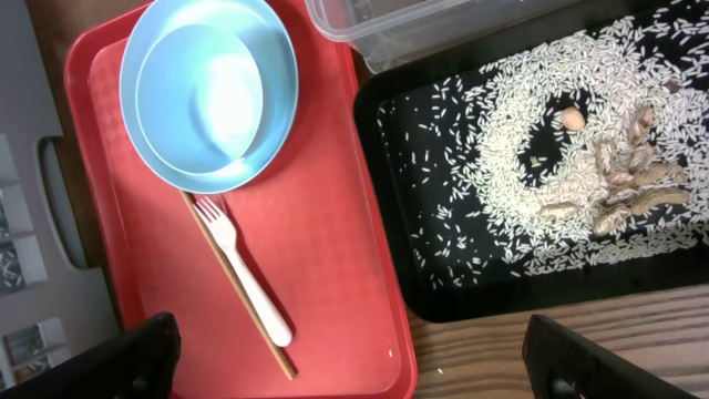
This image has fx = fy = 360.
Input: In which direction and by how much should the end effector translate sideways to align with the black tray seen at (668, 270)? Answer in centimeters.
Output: 21.4 centimeters right
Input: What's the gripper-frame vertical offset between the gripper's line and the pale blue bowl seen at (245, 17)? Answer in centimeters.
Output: 8.6 centimeters up
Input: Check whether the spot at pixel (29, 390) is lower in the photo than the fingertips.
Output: yes
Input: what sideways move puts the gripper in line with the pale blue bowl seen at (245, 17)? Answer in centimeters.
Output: 9.2 centimeters left
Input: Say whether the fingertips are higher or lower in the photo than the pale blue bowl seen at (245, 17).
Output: lower
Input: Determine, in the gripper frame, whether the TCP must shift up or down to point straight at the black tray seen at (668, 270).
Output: down
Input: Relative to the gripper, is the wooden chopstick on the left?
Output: yes
